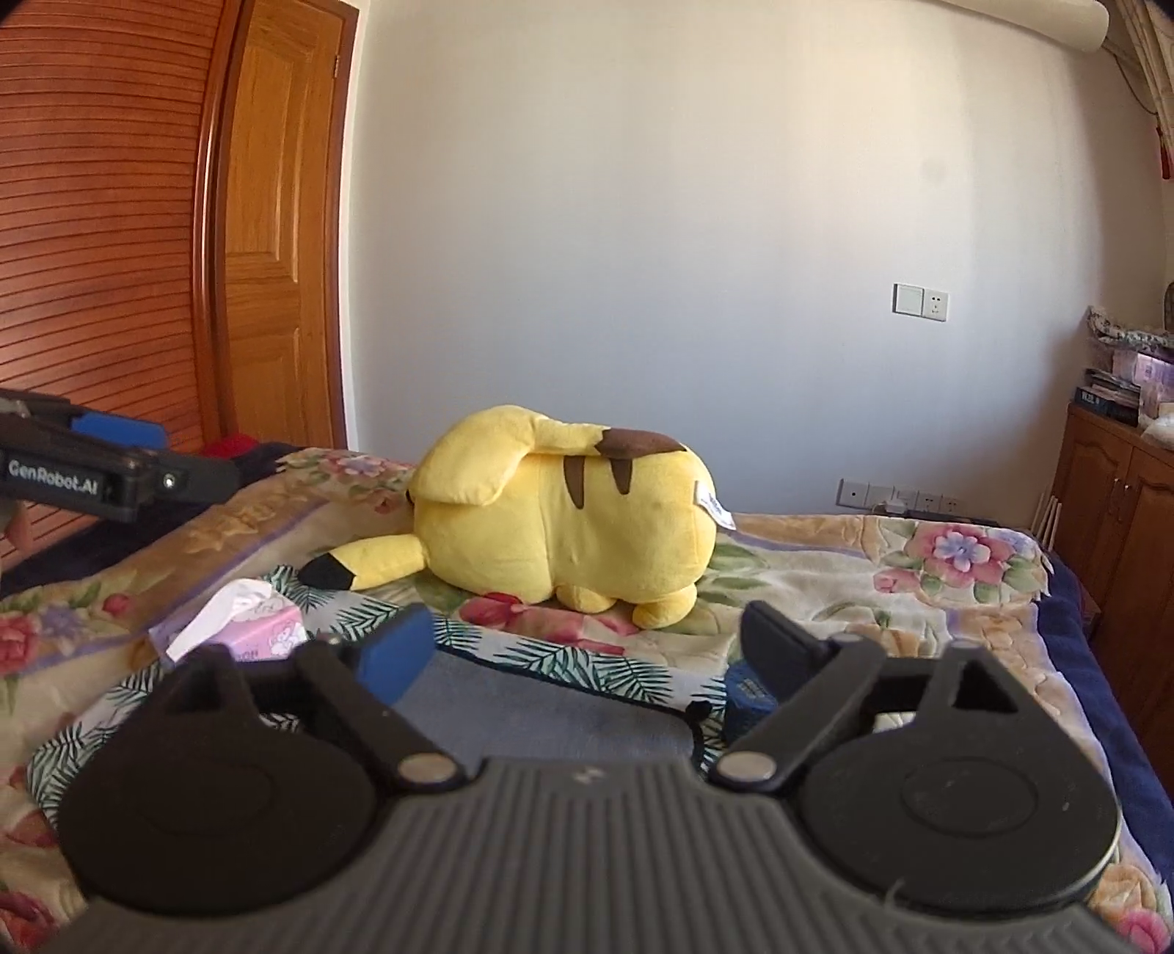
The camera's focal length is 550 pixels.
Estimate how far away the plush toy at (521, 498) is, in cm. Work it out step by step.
True size: about 21.6 cm
Edges: (509, 594), (532, 412)
Size in the image = sqrt((532 - 509)^2 + (594 - 412)^2) = 183 px
Distance from the camera = focal length * true size / size in the image = 550 * 21.6 / 183 = 64.9 cm
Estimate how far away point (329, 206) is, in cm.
155.2
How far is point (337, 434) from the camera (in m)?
1.844
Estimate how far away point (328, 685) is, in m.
0.073
